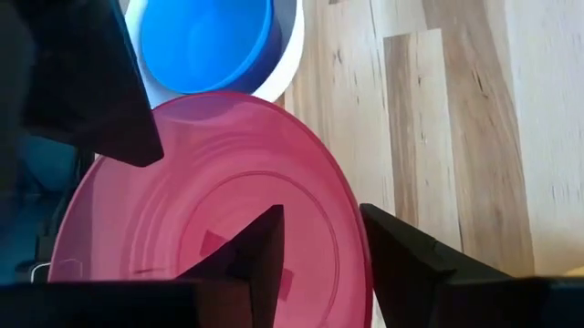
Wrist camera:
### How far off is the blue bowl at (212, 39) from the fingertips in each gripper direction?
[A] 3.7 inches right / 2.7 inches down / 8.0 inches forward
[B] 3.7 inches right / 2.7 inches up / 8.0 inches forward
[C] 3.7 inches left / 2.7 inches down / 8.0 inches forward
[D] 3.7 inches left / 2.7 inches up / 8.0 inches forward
D

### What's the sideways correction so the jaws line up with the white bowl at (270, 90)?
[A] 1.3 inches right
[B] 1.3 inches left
B

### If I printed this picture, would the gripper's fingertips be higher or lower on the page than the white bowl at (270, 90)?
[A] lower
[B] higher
A

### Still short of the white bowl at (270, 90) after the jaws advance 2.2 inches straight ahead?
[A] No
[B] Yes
B

